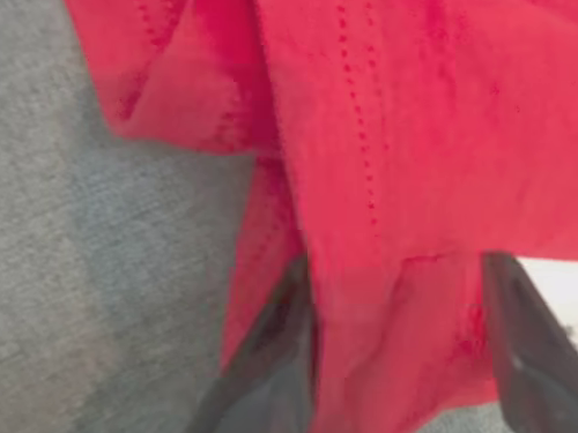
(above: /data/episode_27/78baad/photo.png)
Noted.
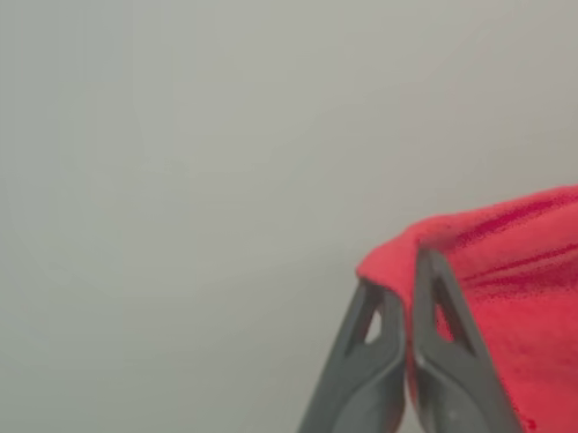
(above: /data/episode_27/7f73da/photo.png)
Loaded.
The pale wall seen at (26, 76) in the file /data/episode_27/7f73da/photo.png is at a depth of 12.5 in.
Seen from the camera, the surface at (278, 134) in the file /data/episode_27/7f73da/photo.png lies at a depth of 13.7 in.
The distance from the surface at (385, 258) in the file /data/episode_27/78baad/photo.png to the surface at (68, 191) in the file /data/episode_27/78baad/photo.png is 2.3 in.
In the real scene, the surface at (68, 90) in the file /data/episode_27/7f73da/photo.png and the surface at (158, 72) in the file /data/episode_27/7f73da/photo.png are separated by 1.8 in, point to point.
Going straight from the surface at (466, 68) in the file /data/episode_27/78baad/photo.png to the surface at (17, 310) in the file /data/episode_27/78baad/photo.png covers 3.6 in.
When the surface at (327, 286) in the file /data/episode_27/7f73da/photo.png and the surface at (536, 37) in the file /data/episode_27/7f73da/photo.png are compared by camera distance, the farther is the surface at (327, 286) in the file /data/episode_27/7f73da/photo.png.
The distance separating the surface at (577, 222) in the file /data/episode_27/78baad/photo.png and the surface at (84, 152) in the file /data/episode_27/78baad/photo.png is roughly 3.9 in.
